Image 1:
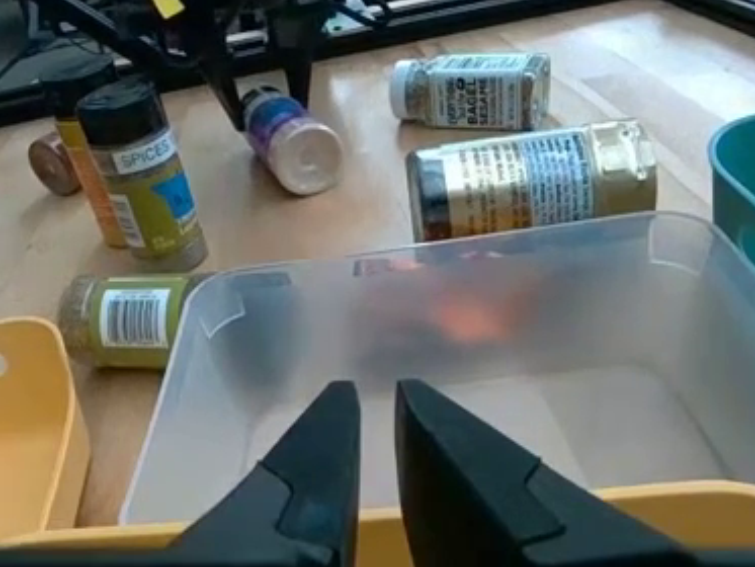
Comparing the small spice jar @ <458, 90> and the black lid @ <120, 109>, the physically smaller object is the black lid.
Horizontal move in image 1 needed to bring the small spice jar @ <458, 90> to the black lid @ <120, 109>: left.
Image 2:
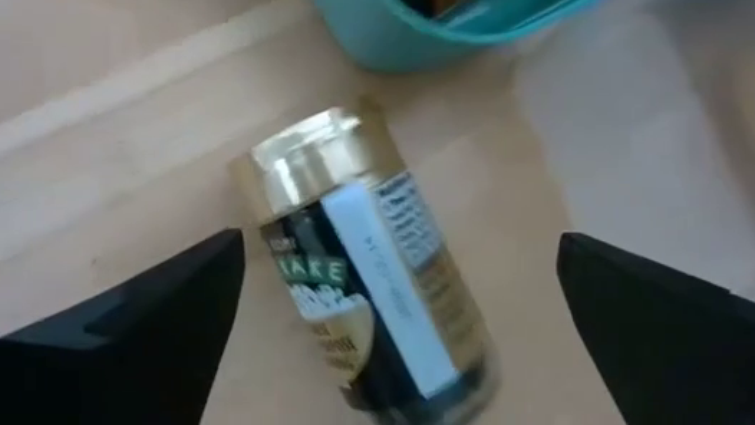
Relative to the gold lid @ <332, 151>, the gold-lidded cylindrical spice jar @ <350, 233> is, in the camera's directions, 0.6 cm right, 2.5 cm down and 0.2 cm back.
